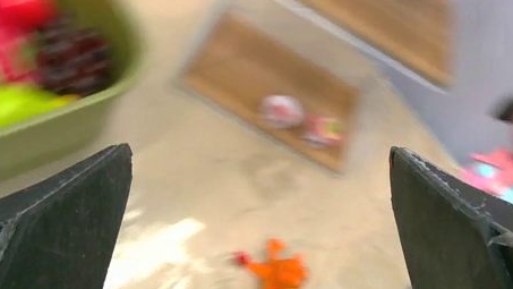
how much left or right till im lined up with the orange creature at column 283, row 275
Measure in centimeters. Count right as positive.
1.0
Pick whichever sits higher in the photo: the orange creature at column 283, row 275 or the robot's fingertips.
the robot's fingertips
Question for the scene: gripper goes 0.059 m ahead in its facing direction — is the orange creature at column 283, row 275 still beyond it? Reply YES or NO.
YES
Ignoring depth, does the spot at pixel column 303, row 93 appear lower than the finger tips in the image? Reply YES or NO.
NO
